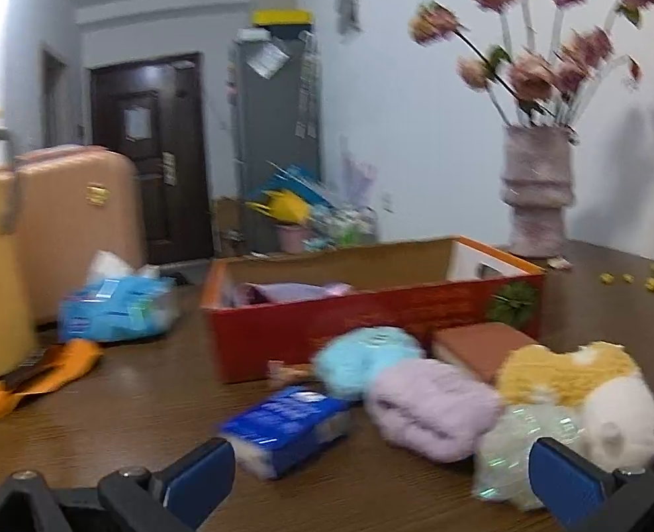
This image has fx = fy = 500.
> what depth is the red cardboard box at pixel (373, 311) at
around 442 mm
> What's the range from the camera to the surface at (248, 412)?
around 328 mm
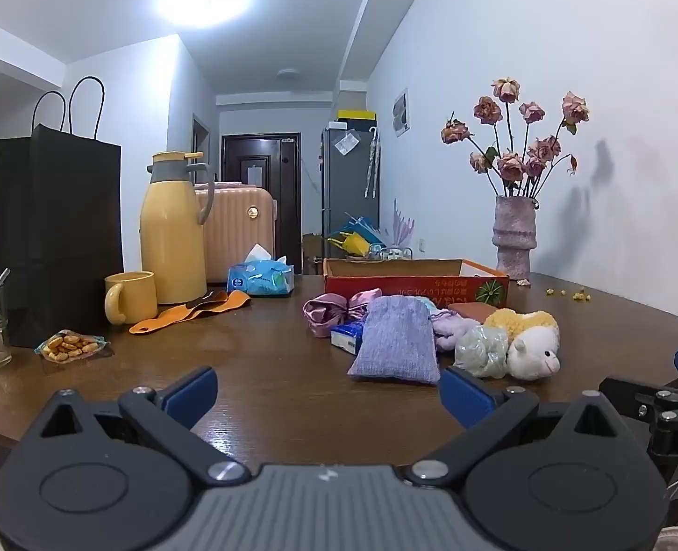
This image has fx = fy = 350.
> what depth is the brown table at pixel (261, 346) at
around 449 mm
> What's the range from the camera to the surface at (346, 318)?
around 516 mm
